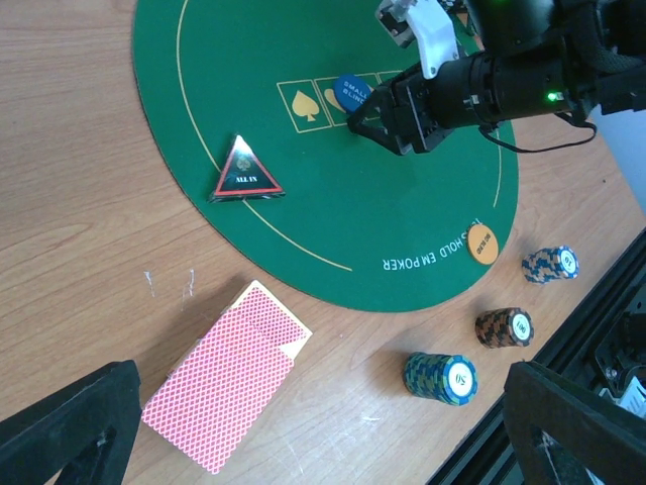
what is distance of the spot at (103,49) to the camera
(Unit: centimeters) The spot at (103,49) sits about 32.0 centimeters away.
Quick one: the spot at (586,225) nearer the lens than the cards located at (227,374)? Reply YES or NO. NO
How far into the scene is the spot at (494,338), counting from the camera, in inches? The depth is 16.3 inches.
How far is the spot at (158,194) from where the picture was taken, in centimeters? Its depth is about 31.2 centimeters.
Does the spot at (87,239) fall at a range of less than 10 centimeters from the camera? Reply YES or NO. NO
